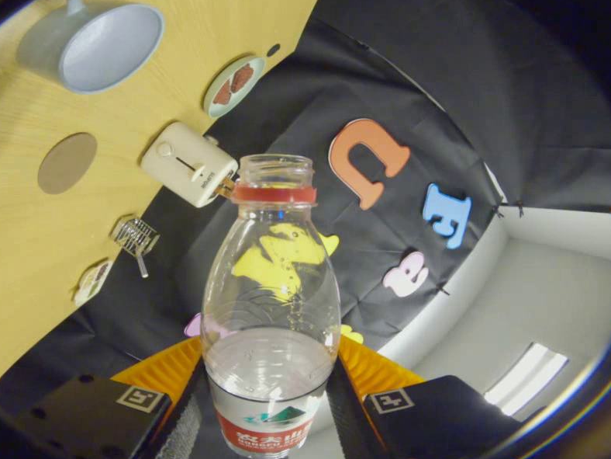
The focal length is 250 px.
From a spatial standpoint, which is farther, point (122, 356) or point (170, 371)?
point (122, 356)

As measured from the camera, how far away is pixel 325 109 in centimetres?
77.5

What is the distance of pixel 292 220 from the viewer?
93 mm

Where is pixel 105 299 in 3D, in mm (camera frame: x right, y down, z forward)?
(-773, 317, 731)

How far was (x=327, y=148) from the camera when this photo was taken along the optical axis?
82.7cm

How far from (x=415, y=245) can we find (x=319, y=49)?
1019 mm

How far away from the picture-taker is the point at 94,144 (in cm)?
21.9

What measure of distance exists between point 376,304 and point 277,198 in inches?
47.60

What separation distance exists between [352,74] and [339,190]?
1.689ft

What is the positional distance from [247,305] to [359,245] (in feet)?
3.125

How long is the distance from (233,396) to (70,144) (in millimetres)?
310

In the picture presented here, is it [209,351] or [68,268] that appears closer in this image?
[209,351]

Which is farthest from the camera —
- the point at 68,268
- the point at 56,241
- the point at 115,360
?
the point at 115,360

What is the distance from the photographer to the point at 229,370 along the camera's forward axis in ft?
0.273

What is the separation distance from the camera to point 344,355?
0.104m

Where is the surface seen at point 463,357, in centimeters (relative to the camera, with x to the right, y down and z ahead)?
(119.9, 103.0, 134.7)

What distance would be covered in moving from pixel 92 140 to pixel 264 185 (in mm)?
290

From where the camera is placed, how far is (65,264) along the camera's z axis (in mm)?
311

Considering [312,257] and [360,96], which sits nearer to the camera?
[312,257]

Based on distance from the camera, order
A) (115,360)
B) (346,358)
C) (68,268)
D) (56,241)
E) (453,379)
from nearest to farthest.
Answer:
(453,379), (346,358), (56,241), (68,268), (115,360)

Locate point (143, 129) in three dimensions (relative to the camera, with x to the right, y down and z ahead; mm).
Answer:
(-247, -186, 312)

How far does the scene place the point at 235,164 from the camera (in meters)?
0.465

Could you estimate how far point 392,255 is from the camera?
108.2cm
